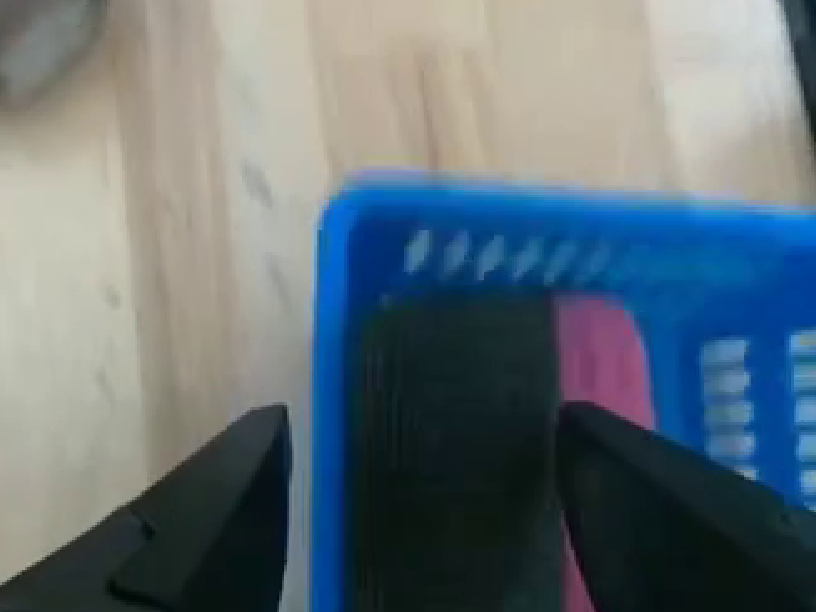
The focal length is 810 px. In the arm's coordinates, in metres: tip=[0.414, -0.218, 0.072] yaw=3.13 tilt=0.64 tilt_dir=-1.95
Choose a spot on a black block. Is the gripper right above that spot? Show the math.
Black block: pixel (450, 505)
Going straight down, the gripper lands at: (400, 435)
Gap right in the image ≈ 0.008 m
Gap up in the image ≈ -0.011 m
Image right, in the arm's axes = (cos(yaw), sin(yaw)) = (cos(3.13), sin(3.13)) = (-1.000, 0.012)
Image up, in the arm's axes = (-sin(yaw), cos(yaw)) = (-0.012, -1.000)
Move = gap right × image right + gap up × image up = 0.008 × (-1.000, 0.012) + (-0.011) × (-0.012, -1.000) = (-0.008, 0.011) m
Goal = tip + move = (0.414, -0.218) + (-0.008, 0.011) = (0.406, -0.207) m
Length of the move = √((-0.008)² + 0.011²) = 0.014 m
Lined up (within 0.02 m)? 0.014 < 0.02, so yes
